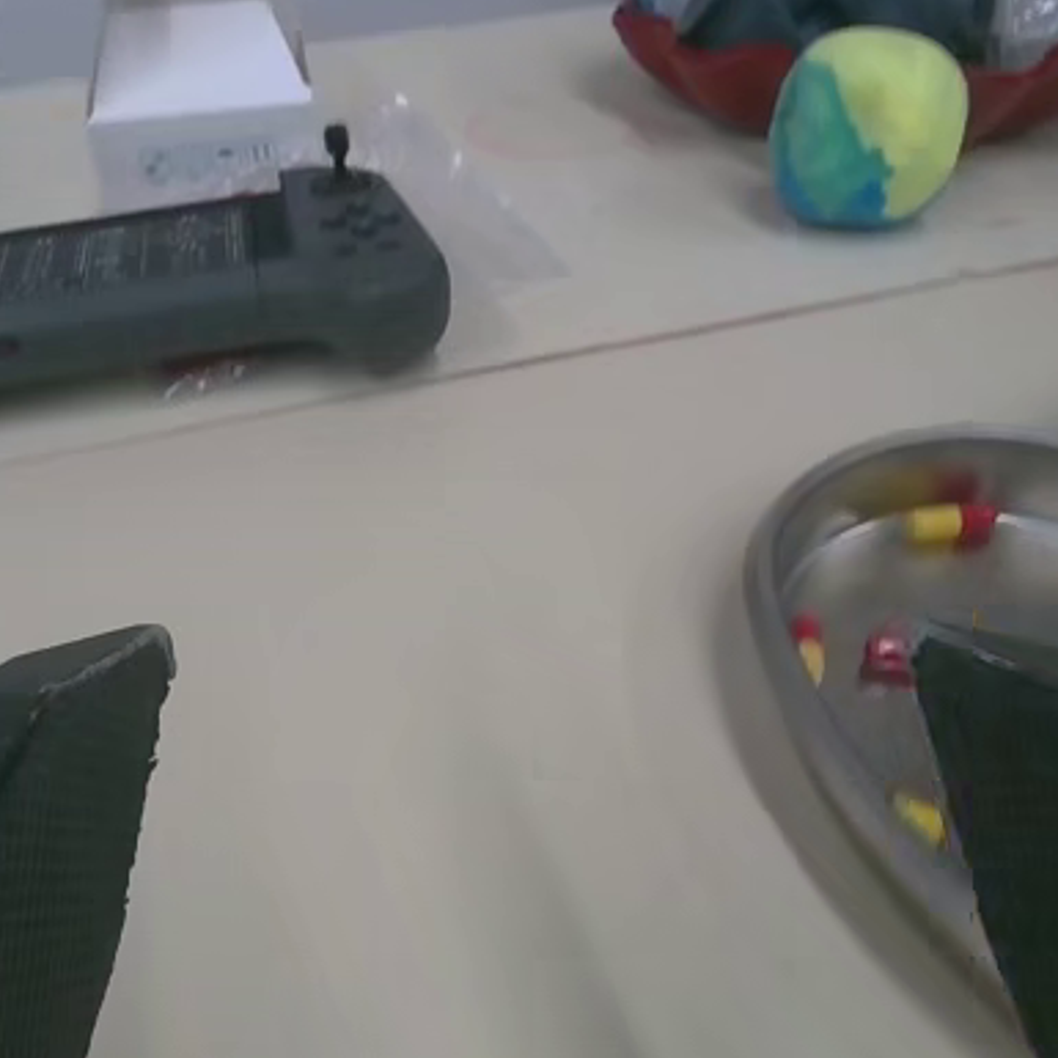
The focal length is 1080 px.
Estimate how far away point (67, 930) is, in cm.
7.5
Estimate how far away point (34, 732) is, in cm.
7.2
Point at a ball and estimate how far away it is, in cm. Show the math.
Pixel: (875, 100)
Edge pixels: (868, 28), (868, 226)
Apparent size = 226 - 28 = 198 px
Real size: about 6.7 cm
Depth = focal length * real size / apparent size = 1080 * 6.7 / 198 = 36.5 cm
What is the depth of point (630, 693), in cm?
22.8
